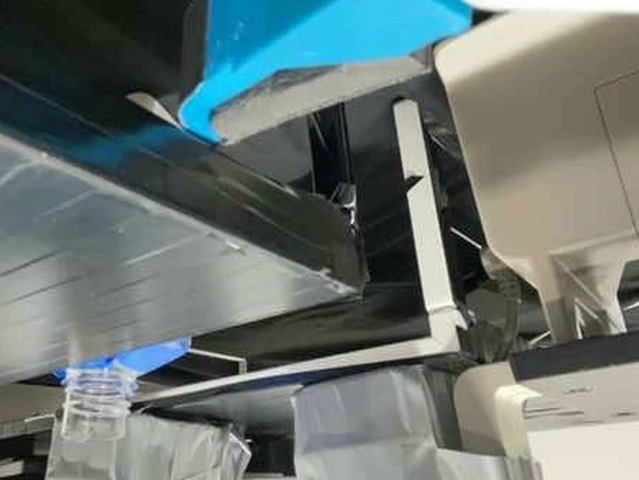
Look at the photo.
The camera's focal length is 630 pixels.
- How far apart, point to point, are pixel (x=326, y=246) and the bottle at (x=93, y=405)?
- 176 millimetres
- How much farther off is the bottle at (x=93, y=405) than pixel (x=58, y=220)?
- 163 millimetres
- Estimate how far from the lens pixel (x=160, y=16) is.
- 285 millimetres
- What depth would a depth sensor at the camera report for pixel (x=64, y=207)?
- 144 millimetres
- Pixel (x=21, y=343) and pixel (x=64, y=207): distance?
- 133 millimetres
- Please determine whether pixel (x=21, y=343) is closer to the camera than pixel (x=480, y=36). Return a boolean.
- True
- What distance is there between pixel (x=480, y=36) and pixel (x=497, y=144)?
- 62 millimetres
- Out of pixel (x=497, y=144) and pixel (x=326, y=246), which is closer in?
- Pixel (x=326, y=246)
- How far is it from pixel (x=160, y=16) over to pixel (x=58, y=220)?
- 168 millimetres
